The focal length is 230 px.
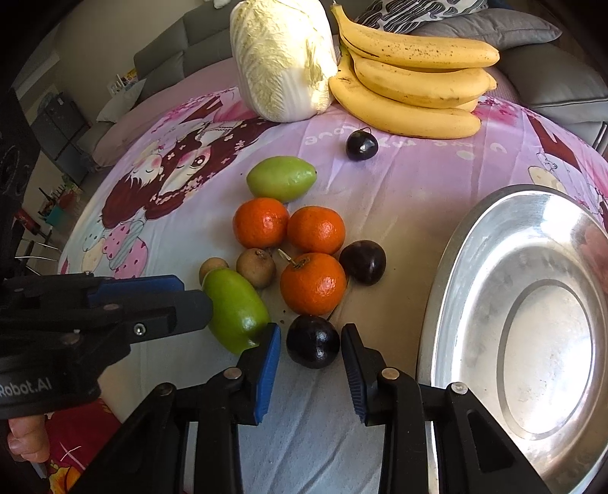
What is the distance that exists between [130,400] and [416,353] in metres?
0.23

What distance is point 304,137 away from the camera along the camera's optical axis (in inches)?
8.50

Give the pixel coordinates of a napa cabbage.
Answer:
(283, 57)

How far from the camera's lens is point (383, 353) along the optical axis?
11.9 centimetres

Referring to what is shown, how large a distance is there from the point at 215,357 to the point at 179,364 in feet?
0.12

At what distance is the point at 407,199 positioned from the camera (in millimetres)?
157

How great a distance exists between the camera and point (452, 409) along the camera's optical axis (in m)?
0.06

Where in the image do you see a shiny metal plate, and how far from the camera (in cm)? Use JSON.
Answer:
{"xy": [456, 266], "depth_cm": 10.3}

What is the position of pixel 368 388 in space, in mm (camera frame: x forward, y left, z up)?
(72, -21, -42)

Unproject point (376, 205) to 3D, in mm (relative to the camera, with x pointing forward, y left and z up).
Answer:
(162, -50, 46)

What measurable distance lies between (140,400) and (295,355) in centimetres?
15.0

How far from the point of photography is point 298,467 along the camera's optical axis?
9.7 centimetres

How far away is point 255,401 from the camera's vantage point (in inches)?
2.76

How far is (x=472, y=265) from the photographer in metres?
0.11

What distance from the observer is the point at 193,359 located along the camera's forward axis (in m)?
0.14

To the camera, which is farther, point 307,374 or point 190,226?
point 190,226

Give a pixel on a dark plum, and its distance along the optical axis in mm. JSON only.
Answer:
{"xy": [312, 342], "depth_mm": 111}

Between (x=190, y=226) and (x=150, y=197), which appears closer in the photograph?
(x=190, y=226)

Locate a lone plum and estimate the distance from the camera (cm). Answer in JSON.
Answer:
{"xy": [362, 145], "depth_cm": 17.5}

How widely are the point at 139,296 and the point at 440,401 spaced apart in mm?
121

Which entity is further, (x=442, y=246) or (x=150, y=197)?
(x=150, y=197)
